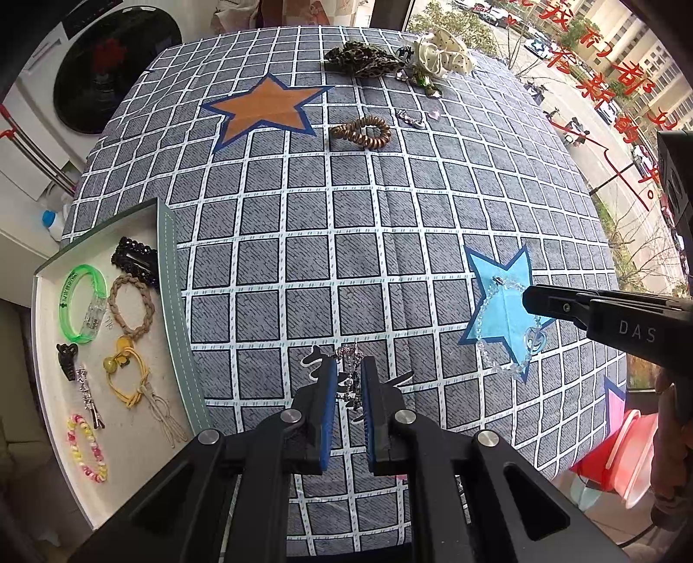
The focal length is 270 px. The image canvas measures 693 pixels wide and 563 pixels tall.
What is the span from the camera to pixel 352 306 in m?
0.20

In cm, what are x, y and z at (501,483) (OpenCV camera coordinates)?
(3.9, 4.8, 4.7)

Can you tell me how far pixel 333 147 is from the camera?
0.774 feet

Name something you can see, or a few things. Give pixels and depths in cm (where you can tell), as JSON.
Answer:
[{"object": "window", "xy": [607, 87]}, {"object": "checked tablecloth", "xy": [303, 243], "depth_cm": 21.0}, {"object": "small silver chain", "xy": [349, 365]}, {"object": "jewelry tray", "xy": [167, 277], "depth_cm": 16.5}]

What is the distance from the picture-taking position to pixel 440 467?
57mm

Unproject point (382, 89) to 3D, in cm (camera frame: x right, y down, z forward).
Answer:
(4.3, -26.7, 26.9)

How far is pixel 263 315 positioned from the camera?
0.19m

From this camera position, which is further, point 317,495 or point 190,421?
point 317,495

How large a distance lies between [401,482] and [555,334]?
0.21 meters

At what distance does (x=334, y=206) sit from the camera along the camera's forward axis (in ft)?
0.73

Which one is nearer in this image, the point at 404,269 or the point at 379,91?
the point at 404,269

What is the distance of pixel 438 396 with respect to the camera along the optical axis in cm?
19.5

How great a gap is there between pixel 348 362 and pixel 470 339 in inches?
4.14

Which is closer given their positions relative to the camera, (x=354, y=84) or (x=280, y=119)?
(x=280, y=119)

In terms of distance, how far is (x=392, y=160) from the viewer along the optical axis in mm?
239

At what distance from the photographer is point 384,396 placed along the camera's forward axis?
9.4 cm

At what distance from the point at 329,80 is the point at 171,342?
0.34 metres

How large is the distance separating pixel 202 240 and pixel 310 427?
190 millimetres
